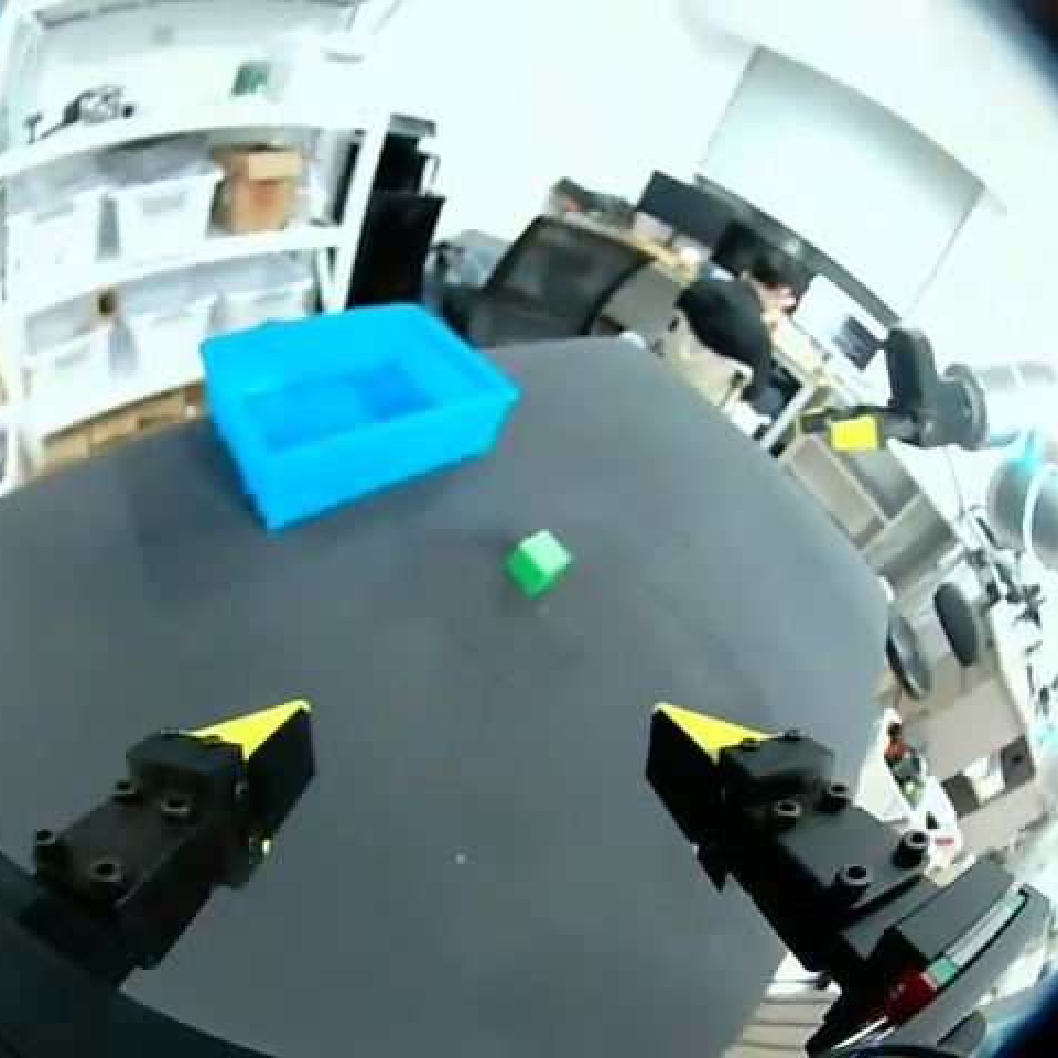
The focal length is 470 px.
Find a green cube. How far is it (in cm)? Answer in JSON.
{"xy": [536, 563], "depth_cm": 33.1}
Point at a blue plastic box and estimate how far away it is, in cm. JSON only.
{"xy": [331, 408], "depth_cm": 40.2}
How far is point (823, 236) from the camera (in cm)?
187.3
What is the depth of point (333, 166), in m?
1.27
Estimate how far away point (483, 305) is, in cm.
121.4
